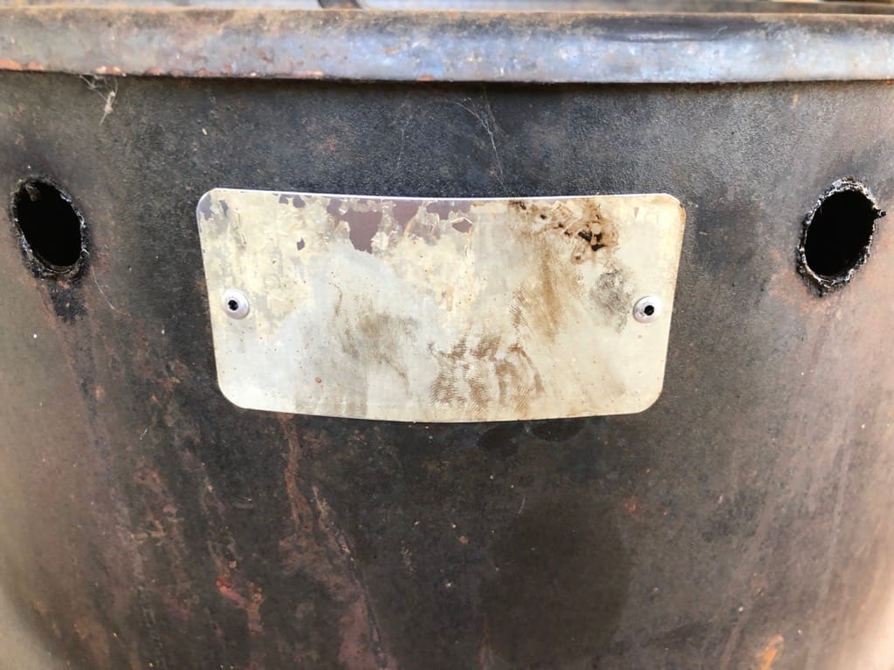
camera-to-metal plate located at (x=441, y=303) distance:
10 inches
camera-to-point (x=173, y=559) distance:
11 inches
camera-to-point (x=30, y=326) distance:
11 inches
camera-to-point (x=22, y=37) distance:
10 inches
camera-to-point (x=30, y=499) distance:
12 inches
